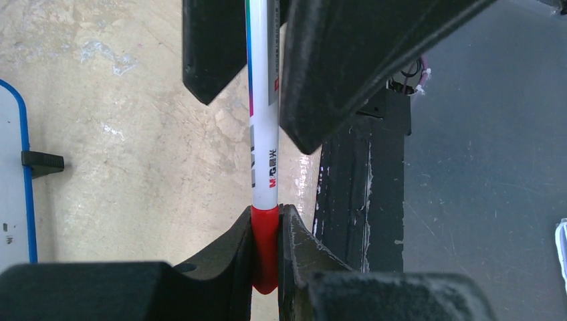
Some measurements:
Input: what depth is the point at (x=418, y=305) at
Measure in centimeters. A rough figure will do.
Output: Somewhere near 3 cm.
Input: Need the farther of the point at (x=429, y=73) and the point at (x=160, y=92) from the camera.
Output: The point at (x=429, y=73) is deeper.
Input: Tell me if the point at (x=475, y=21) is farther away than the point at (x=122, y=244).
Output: yes
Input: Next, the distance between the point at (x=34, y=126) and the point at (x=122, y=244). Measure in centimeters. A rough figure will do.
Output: It's about 15 cm.
